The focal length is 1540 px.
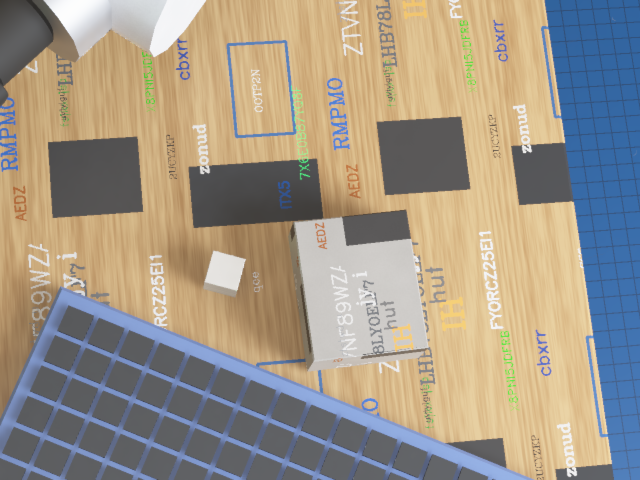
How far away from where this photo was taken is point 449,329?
931mm

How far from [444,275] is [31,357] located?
252 mm

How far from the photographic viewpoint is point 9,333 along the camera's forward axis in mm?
901

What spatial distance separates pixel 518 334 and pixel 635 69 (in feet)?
3.754

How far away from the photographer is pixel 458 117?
965 mm

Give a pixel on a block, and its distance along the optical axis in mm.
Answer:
[224, 273], 903 mm

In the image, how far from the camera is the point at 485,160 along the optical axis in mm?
960

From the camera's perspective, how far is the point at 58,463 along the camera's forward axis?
34.19 inches

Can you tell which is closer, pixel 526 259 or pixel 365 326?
pixel 365 326

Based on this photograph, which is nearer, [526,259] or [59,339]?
[59,339]

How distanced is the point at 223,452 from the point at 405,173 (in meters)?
0.208

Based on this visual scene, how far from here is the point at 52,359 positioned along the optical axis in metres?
0.883

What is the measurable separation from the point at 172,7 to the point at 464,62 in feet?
0.698

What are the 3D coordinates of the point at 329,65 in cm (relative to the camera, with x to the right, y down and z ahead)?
(0.6, -10.9, 96.4)

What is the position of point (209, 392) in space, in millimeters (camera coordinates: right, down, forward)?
(-64, 88, 891)

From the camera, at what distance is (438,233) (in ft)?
3.100

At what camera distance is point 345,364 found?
908 mm
